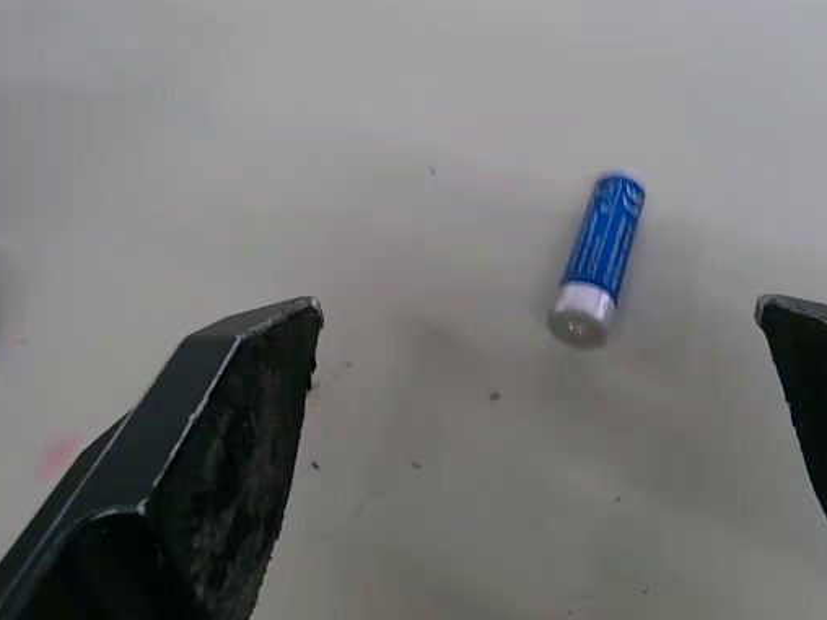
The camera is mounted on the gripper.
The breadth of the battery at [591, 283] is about 14 millimetres.
